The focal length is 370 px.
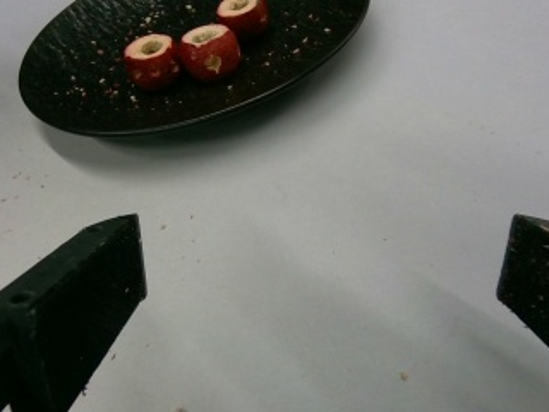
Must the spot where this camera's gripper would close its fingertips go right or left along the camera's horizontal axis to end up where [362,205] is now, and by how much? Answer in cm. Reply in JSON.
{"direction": "right", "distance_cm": 2.3}

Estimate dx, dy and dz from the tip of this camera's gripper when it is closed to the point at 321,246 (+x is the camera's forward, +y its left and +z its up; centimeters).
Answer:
(2.6, -0.5, -0.9)

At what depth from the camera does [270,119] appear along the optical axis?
188mm

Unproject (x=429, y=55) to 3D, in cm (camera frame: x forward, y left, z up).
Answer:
(19.5, -8.3, 8.0)

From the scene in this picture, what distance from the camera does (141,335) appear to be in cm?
13.1

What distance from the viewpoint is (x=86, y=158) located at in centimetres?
19.6

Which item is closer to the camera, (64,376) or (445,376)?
(64,376)

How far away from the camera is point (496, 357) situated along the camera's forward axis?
105mm

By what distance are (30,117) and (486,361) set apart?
0.27m

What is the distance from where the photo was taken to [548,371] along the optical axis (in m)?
0.10

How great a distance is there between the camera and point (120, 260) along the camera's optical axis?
0.08 meters

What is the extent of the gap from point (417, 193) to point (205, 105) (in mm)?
101

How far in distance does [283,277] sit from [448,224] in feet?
0.21

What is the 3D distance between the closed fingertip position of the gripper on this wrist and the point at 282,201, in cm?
4.4

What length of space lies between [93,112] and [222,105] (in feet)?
0.23

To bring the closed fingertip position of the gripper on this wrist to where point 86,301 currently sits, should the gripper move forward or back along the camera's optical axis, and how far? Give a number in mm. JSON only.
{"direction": "back", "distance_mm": 42}

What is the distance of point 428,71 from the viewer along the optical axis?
0.616 feet

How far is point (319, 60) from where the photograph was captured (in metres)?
0.17

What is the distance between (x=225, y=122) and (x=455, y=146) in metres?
0.11

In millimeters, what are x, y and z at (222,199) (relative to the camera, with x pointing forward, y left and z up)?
(162, 22, 3)

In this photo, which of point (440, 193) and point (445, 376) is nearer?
point (445, 376)

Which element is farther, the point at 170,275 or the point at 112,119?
the point at 112,119

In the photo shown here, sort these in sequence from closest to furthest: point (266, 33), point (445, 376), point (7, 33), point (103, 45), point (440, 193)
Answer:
point (445, 376), point (440, 193), point (266, 33), point (103, 45), point (7, 33)

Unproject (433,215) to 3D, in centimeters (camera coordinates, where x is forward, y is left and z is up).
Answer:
(13.7, -5.9, -0.3)

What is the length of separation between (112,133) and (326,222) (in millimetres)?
101

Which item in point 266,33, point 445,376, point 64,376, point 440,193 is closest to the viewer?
point 64,376

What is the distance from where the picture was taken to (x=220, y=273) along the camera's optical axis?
0.459ft
